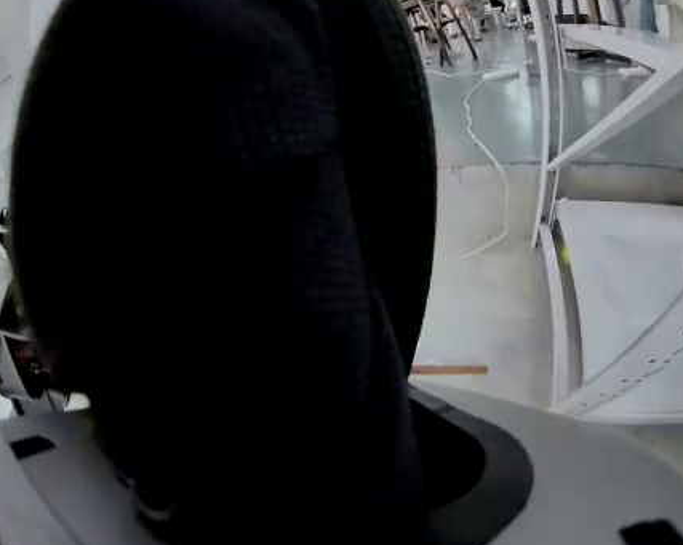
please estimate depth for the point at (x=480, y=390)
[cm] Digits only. 57.3
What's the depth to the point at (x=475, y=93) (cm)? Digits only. 113.4
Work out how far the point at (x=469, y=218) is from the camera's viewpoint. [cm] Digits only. 81.6
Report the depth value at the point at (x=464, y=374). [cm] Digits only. 61.3
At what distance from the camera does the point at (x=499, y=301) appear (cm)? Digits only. 69.3
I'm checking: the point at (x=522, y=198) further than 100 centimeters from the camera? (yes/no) no
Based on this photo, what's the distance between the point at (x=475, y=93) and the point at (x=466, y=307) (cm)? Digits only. 129.2
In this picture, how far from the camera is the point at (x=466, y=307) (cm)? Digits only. 73.4
